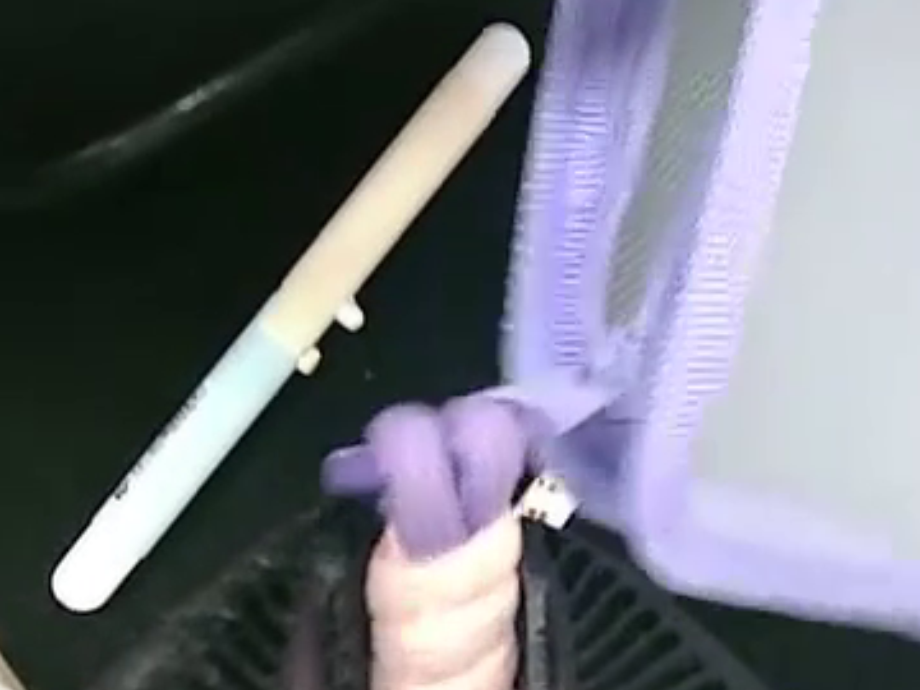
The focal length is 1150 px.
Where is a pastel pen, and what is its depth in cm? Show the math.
Location: (295, 307)
Edges: (75, 608), (526, 43)
Span in the image = √((526 − 75)² + (608 − 43)²) = 723 px
True span ≈ 14.6 cm
Distance = focal length × true span ÷ span in the image = 1150 × 14.6 ÷ 723 = 23.2 cm
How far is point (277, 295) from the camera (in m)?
0.230
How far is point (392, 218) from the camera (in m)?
0.235
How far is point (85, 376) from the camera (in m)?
0.223
